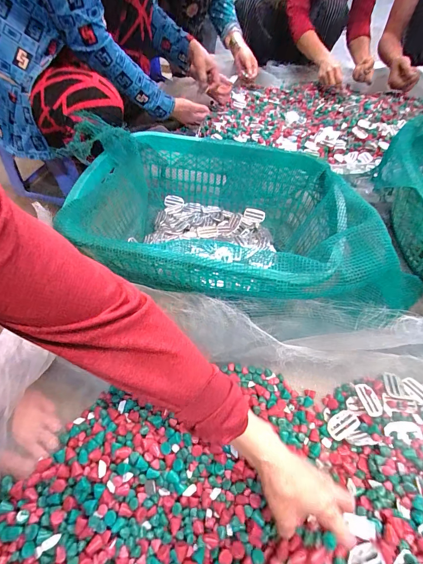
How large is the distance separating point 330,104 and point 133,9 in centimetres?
72.4

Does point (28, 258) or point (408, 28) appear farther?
point (408, 28)

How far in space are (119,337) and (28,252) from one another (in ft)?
0.32

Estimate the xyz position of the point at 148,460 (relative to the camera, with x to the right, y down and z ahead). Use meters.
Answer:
(-0.081, 0.230, 0.396)

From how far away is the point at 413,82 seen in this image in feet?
3.41

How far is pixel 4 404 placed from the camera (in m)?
0.36

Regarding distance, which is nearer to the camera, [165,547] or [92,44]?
[165,547]

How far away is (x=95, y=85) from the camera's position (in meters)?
0.55

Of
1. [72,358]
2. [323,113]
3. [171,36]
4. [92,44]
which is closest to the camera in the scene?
[72,358]

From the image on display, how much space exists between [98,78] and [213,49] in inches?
36.96

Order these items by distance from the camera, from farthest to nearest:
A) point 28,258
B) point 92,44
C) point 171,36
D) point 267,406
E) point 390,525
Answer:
point 171,36 > point 92,44 > point 267,406 > point 390,525 > point 28,258

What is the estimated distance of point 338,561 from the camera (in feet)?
1.01

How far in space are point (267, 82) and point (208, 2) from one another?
38.7 cm

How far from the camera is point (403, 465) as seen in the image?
0.39 metres

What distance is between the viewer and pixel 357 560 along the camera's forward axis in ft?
1.02

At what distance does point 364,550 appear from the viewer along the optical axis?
1.052 feet

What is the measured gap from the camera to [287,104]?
3.680 ft

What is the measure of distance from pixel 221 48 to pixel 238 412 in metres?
1.42

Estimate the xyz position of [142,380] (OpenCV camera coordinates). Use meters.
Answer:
(-0.061, 0.087, 0.268)

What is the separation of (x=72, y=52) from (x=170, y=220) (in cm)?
40.3

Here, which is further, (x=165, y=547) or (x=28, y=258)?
(x=165, y=547)

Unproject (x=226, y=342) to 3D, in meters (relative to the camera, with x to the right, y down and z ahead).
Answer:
(0.021, 0.086, 0.439)

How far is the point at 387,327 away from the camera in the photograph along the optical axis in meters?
0.42
